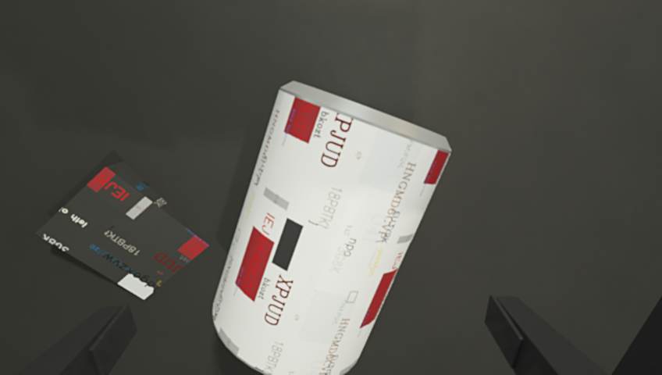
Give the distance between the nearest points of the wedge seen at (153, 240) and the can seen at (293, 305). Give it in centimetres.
2.9 cm
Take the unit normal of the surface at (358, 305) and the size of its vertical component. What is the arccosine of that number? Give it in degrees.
31 deg
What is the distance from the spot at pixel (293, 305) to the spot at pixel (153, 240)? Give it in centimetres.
10.9 cm
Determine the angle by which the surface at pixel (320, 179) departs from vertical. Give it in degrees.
75 deg
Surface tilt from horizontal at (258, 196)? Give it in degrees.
56 deg
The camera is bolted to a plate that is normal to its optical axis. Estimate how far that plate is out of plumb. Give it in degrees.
75 deg
